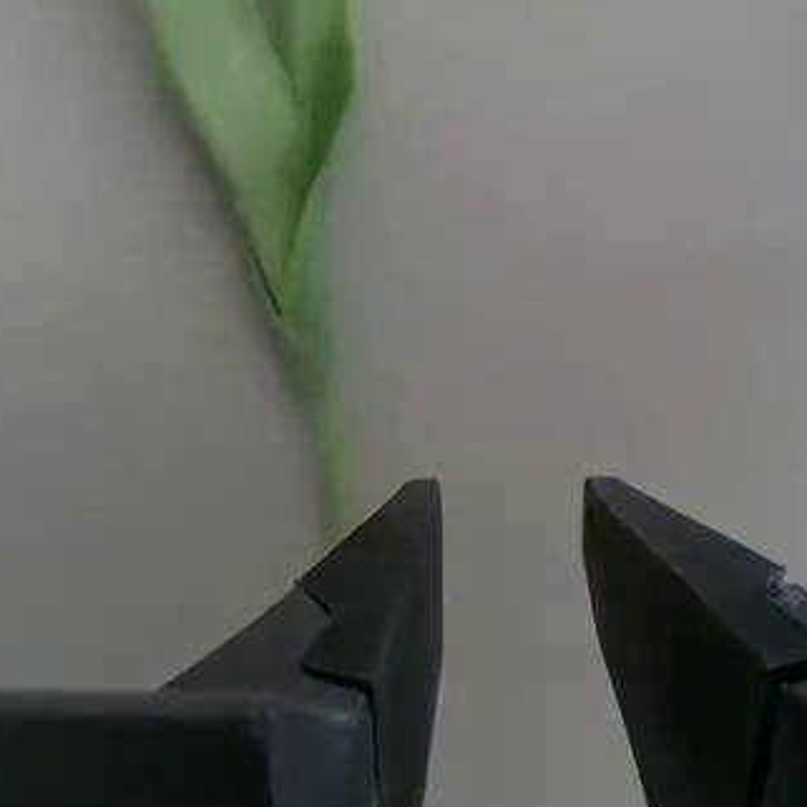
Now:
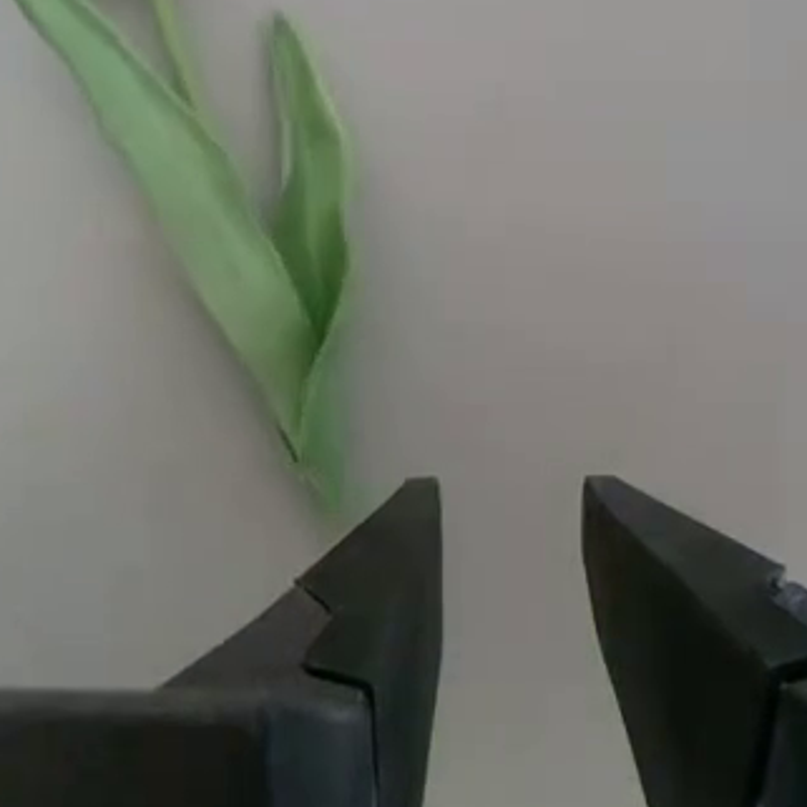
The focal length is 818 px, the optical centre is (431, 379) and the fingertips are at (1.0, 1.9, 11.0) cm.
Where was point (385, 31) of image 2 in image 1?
out of view
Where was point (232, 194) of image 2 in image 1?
out of view
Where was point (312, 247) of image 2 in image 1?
[302, 68]
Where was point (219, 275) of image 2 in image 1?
[201, 48]
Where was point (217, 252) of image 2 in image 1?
[200, 19]
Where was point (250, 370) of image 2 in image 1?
[235, 201]
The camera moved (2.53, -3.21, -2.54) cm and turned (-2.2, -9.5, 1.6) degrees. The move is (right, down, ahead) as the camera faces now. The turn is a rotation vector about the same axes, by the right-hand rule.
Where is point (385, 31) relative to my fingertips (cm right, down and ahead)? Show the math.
Match in image 1: out of view, so can't triangulate
Depth by eye ≈ 17.5 cm
Right of the camera = (x - centre x) * depth / focal length = (385 - 431) * 17.5 / 818 = -1.0 cm
Down from the camera = (y - centre y) * depth / focal length = (31 - 379) * 17.5 / 818 = -7.4 cm
Offset = (right, down, depth) - fingertips = (-1.0, -7.4, 17.5) - (1.0, 1.9, 11.0) = (-2.0, -9.3, 6.5) cm
Between the fingers? no
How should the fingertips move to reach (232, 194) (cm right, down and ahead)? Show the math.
Match in image 1: out of view, so can't triangulate
Depth by eye ≈ 15.6 cm
Right of the camera = (x - centre x) * depth / focal length = (232 - 431) * 15.6 / 818 = -3.8 cm
Down from the camera = (y - centre y) * depth / focal length = (194 - 379) * 15.6 / 818 = -3.5 cm
Offset = (right, down, depth) - fingertips = (-3.8, -3.5, 15.6) - (1.0, 1.9, 11.0) = (-4.8, -5.4, 4.6) cm
Between the fingers? no
